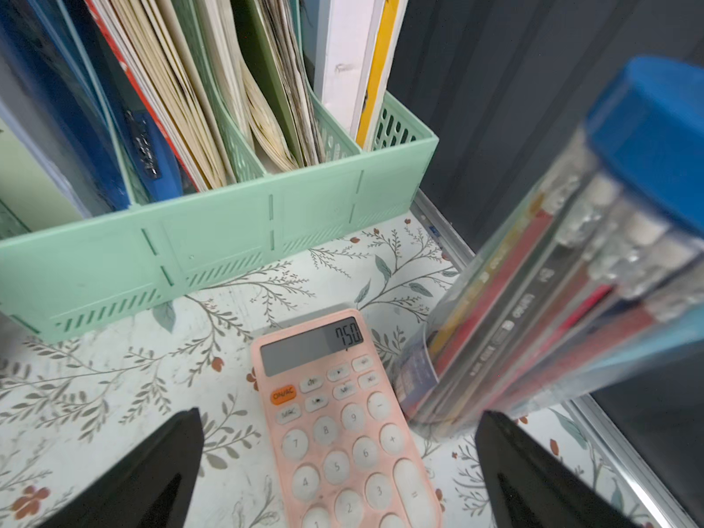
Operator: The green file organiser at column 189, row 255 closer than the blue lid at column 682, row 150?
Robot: no
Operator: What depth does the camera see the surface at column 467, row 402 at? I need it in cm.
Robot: As far as I can tell, the surface at column 467, row 402 is 15.4 centimetres from the camera.
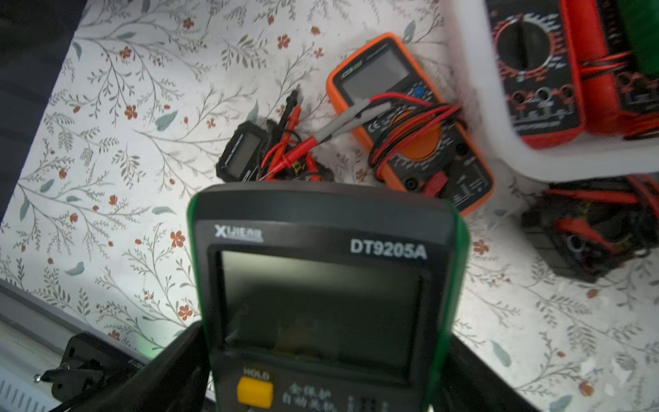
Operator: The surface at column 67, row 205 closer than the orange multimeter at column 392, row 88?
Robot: no
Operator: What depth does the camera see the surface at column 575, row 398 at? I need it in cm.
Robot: As far as I can tell, the surface at column 575, row 398 is 21.1 centimetres from the camera.
